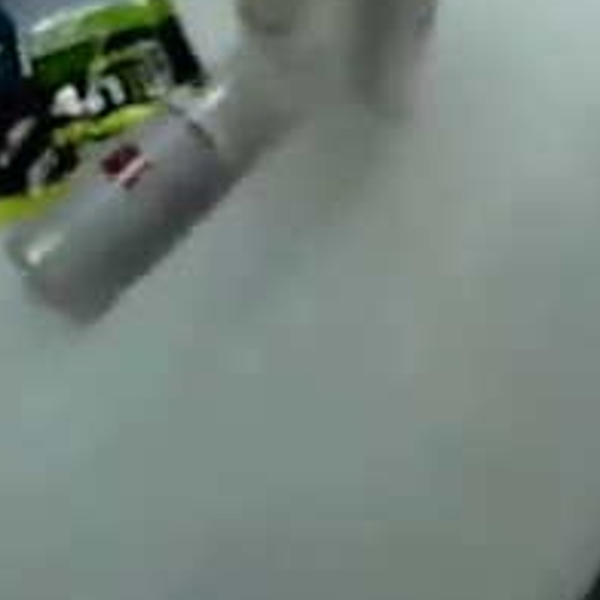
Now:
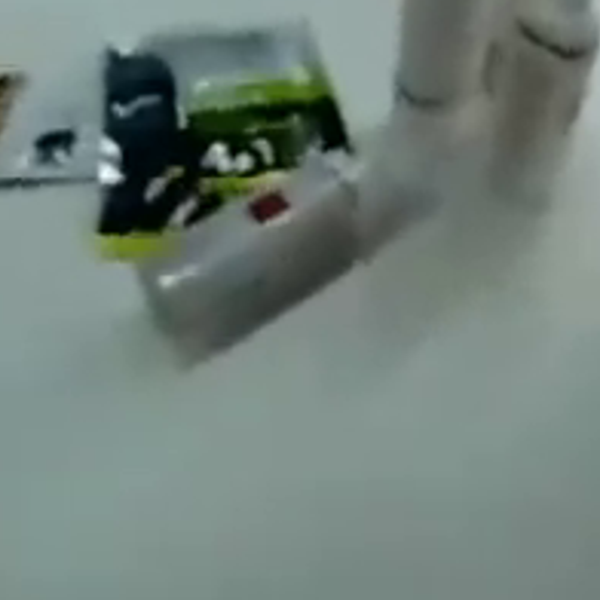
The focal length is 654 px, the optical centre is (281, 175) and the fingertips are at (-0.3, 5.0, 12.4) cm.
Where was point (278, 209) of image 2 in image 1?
[132, 161]
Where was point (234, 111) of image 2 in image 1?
[78, 49]
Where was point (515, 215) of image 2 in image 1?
[378, 125]
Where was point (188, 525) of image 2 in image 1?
[105, 489]
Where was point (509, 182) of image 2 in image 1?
[368, 91]
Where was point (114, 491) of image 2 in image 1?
[31, 468]
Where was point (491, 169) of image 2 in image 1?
[348, 79]
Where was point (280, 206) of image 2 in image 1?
[133, 158]
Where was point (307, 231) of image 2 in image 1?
[164, 182]
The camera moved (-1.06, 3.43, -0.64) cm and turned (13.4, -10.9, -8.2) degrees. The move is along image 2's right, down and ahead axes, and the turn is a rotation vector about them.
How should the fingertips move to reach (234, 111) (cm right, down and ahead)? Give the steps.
Match in image 1: (78, 49)
Lens distortion: too large to triangulate
Depth ~ 32.0 cm
Right of the camera = (x - centre x) * depth / focal length = (234 - 281) * 32.0 / 654 = -2.3 cm
Down from the camera = (y - centre y) * depth / focal length = (111 - 175) * 32.0 / 654 = -3.1 cm
From the fingertips = (right, down, depth) - fingertips = (-2.3, -3.1, 32.0) - (-0.3, 5.0, 12.4) = (-2.0, -8.1, 19.6) cm
Between the fingers? no
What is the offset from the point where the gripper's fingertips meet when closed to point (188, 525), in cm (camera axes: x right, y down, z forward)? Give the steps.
Match in image 1: (105, 489)
Lens distortion: large, but it has little effect on this depth
With the camera's turn undone = (105, 489) rotated by (-13.4, 10.9, 8.2) degrees = (159, 661)
Disparity in y = 661 - 525 = 136 px
Pixels from centre = 661 - 175 = 486 px
Depth = (focal length * move down - pixels from centre * move ahead) / disparity = (654 * 3.43 - 486 * (-0.64)) / 136 = (2243.22 - (-311.04)) / 136 = 2554.26 / 136 = 18.8 cm
Right of the camera ~ -3.0 cm
Down from the camera ~ 11.3 cm
From the fingertips = (right, down, depth) - fingertips = (-3.0, 11.3, 18.8) - (-0.3, 5.0, 12.4) = (-2.7, 6.3, 6.4) cm
Between the fingers? no
